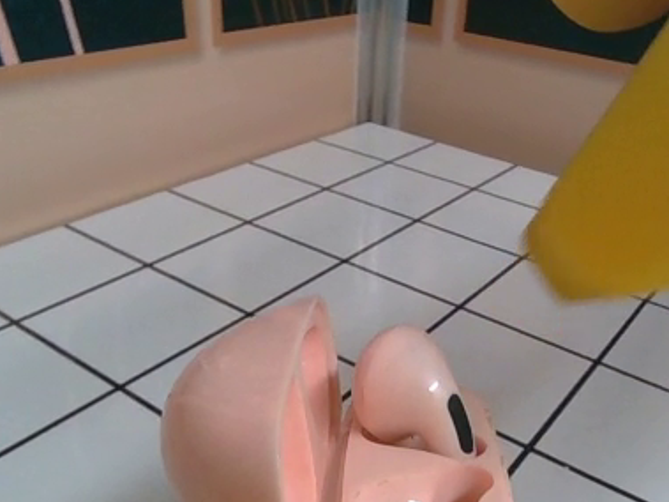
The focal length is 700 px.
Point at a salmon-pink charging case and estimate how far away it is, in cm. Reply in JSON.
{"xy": [279, 483], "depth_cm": 6.3}
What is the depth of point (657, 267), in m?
0.082
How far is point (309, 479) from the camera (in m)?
0.075
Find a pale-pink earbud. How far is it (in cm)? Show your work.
Location: (405, 391)
Endpoints: (379, 337), (425, 448)
Apparent size = √((425 − 379)² + (448 − 337)²) = 120 px
True size ≈ 1.5 cm
Distance = focal length × true size / apparent size = 700 × 1.5 / 120 = 8.8 cm
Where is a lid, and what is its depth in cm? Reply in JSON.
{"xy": [253, 412], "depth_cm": 6.6}
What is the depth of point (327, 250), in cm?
53.8
